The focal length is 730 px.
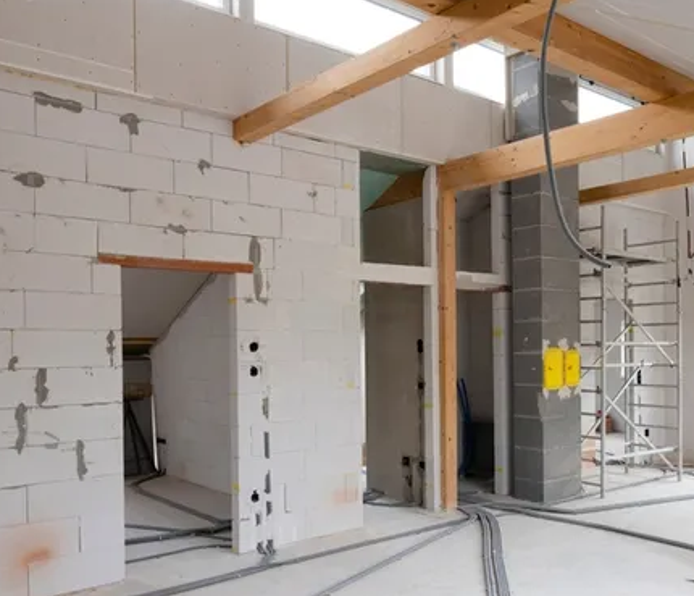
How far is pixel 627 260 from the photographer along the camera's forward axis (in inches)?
267

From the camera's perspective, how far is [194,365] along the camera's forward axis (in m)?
6.36

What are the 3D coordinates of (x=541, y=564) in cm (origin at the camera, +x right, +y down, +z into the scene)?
(113, 154, 424)

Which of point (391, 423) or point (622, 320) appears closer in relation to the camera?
point (391, 423)

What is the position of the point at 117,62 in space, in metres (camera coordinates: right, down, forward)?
(-1.27, -1.31, 4.06)

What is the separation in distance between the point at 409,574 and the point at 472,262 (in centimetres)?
349

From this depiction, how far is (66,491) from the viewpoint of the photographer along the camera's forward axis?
3913mm

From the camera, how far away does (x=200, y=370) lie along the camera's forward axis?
6272mm

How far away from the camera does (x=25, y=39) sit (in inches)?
149

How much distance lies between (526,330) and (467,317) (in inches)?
49.8

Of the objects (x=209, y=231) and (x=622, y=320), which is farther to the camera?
(x=622, y=320)

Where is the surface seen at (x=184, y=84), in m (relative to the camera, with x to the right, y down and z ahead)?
(-0.95, -1.26, 4.31)

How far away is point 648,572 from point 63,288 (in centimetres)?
356

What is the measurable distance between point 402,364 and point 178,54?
2.98 m

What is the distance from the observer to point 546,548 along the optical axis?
4560 mm

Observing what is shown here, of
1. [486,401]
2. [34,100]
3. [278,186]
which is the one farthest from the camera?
[486,401]

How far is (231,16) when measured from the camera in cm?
453

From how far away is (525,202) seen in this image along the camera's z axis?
20.1 feet

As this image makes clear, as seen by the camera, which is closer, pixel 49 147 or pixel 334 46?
pixel 49 147

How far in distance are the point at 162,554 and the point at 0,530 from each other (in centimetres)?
112

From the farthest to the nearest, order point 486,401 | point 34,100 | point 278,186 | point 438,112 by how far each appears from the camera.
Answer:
point 486,401 → point 438,112 → point 278,186 → point 34,100

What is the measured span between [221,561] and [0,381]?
1.67 metres

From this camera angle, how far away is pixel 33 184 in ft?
12.6
